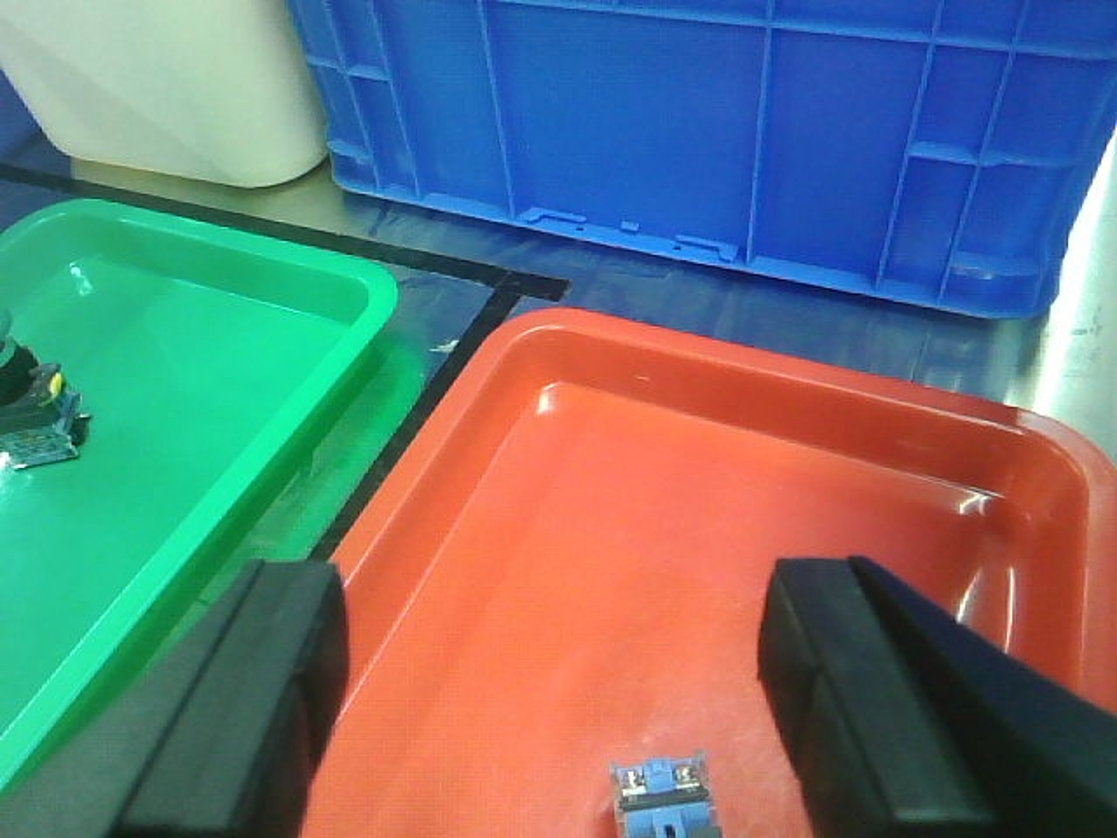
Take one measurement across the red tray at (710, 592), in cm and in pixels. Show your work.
Real size ≈ 17.3 cm
Edges: (710, 341), (710, 763)
Apparent size = 763 − 341 = 422 px
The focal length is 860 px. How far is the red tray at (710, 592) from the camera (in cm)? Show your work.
Distance from the camera = focal length × real size ÷ apparent size = 860 × 17.3 ÷ 422 = 35.3 cm
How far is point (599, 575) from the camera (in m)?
0.34
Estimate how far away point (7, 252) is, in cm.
49.4
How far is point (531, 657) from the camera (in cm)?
32.0
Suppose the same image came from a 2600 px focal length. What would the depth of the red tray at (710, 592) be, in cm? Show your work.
Distance from the camera = focal length × real size ÷ apparent size = 2600 × 17.3 ÷ 422 = 106.6 cm
